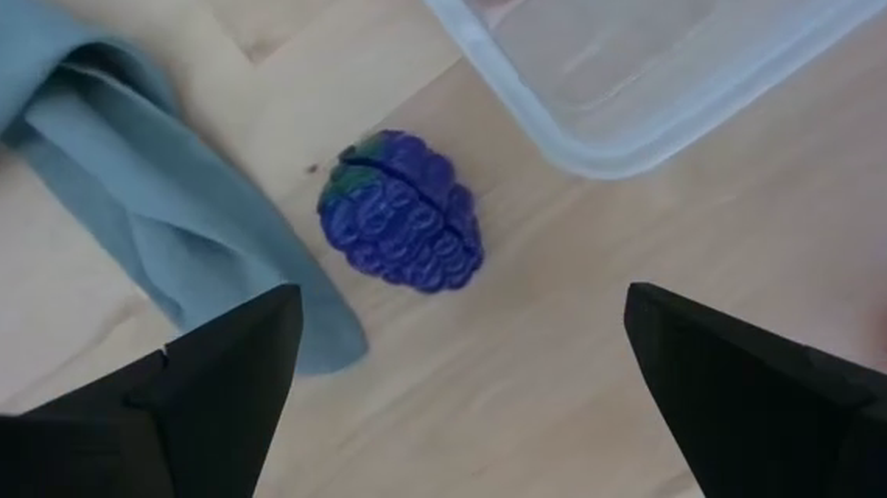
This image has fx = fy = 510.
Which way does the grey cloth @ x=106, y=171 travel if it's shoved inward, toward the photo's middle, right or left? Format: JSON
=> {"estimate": "right"}
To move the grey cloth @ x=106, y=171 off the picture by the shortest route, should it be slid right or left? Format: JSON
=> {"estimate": "left"}
